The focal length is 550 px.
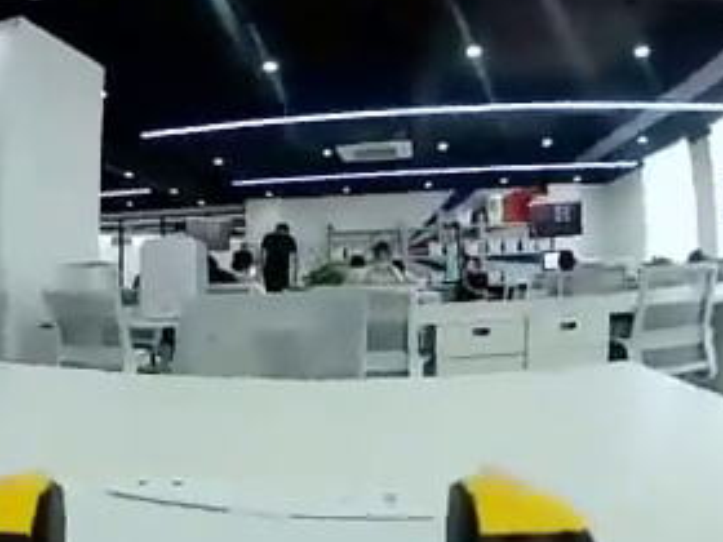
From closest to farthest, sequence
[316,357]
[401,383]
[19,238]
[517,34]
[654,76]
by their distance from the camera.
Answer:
[401,383] → [316,357] → [19,238] → [517,34] → [654,76]

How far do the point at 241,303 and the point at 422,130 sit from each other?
4.610m

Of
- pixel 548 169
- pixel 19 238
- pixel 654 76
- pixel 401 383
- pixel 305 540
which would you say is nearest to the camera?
pixel 305 540

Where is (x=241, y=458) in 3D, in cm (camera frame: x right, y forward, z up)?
(-12.6, 57.1, -21.1)

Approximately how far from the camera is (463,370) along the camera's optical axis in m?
2.302

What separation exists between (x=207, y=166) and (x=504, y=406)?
4.881 metres

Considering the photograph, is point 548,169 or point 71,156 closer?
point 71,156

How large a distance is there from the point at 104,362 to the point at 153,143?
327.0 centimetres

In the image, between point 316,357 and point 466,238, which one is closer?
point 316,357

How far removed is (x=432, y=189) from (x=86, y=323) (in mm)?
3751

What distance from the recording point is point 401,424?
70.7 centimetres

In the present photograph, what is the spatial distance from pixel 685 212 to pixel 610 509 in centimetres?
691.1

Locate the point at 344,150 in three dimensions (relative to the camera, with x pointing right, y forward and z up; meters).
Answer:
(-0.149, 5.237, 1.168)

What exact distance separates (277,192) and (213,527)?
5.019m

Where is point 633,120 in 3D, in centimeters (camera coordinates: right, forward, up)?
(329.9, 569.0, 165.9)

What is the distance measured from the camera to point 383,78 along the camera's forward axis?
15.543 ft

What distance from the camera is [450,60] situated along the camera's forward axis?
14.719 ft

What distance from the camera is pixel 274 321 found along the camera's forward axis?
3.812 feet

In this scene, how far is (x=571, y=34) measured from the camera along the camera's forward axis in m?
4.016

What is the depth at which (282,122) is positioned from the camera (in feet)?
16.535

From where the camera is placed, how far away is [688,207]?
19.704 ft

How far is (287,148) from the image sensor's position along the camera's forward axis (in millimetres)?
5216

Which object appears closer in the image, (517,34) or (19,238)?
(19,238)
